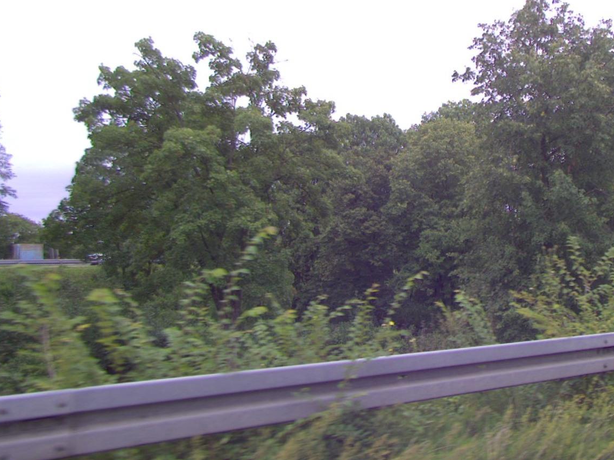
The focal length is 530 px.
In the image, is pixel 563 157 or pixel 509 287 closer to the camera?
pixel 509 287

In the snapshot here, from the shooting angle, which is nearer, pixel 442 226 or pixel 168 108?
pixel 168 108

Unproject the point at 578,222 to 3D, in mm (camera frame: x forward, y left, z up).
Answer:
(10128, -5547, 157)

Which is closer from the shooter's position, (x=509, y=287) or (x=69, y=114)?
(x=509, y=287)

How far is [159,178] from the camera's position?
20050 mm

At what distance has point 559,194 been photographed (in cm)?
990

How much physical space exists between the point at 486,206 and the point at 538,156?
173 centimetres

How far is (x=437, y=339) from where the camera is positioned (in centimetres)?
525

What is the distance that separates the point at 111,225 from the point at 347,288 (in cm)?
1861

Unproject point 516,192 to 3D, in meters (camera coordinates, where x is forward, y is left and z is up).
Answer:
(10.47, -4.34, 0.75)

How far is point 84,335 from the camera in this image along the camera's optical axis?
1012 inches

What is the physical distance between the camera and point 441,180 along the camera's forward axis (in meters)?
33.1

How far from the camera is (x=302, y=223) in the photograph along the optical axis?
2239 cm

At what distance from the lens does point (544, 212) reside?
1066cm

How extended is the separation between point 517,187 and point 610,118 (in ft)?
7.04

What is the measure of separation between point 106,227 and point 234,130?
17.4 feet

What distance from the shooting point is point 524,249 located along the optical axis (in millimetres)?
11041

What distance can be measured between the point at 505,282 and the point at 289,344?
55.8ft

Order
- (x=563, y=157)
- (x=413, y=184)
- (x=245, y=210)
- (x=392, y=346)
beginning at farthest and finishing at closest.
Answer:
(x=413, y=184) > (x=392, y=346) > (x=245, y=210) > (x=563, y=157)

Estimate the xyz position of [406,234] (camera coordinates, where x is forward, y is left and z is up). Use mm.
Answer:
(33567, -6382, -260)

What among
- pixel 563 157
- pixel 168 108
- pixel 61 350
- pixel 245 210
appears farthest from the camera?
pixel 61 350

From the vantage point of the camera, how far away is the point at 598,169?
10.4 metres

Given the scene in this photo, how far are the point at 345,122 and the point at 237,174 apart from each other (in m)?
4.19
